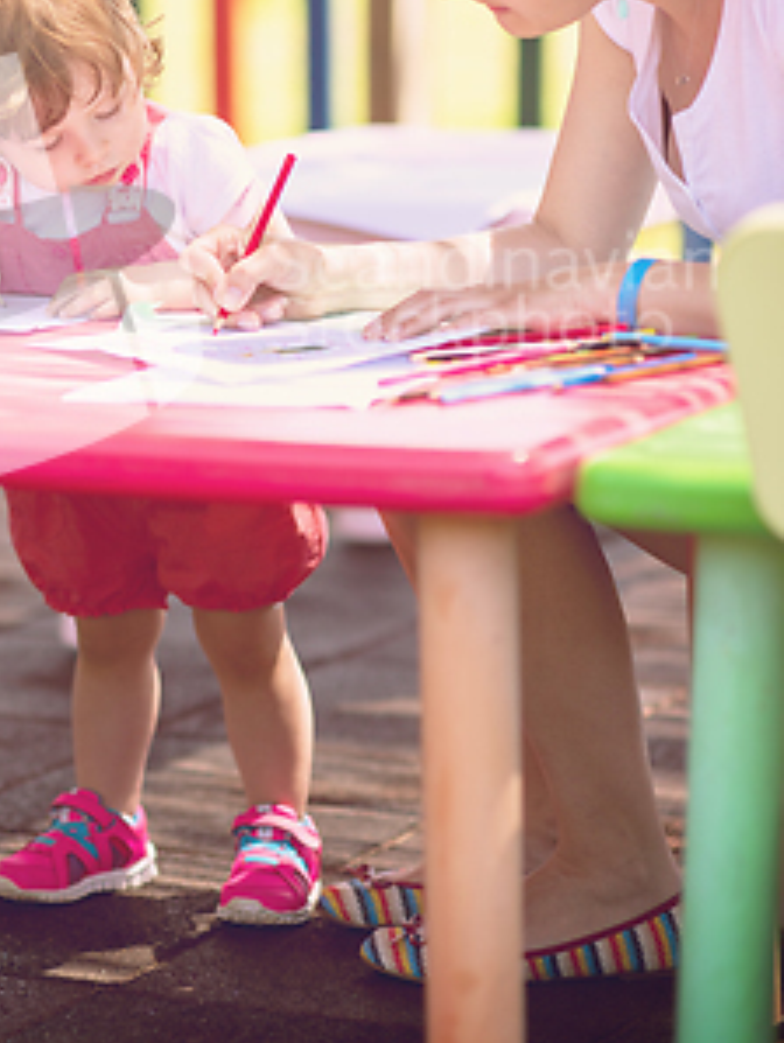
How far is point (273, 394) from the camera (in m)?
3.034
